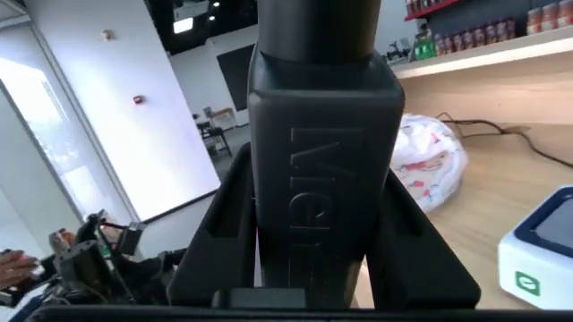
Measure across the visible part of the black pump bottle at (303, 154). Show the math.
Real size ≈ 3.3 cm
Endpoints: (252, 154), (390, 154)
Apparent size = 390 − 252 = 138 px
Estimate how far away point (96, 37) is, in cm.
299.1
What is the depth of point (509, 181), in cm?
44.7
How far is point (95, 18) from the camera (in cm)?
296.4
